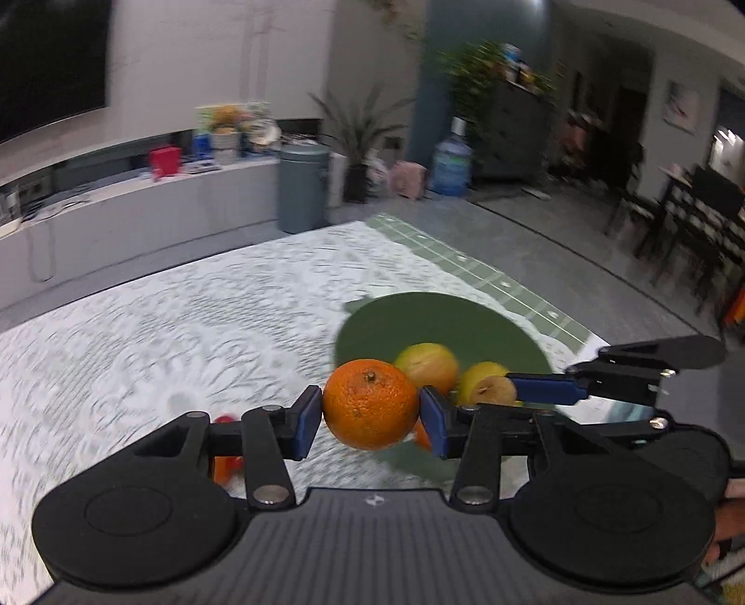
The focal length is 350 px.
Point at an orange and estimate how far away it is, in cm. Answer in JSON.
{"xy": [370, 403], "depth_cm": 13.7}
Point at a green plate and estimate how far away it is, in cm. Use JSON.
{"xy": [447, 321], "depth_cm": 36.4}
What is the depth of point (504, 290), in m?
0.547
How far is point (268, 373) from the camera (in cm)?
35.1
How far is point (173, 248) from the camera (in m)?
1.381
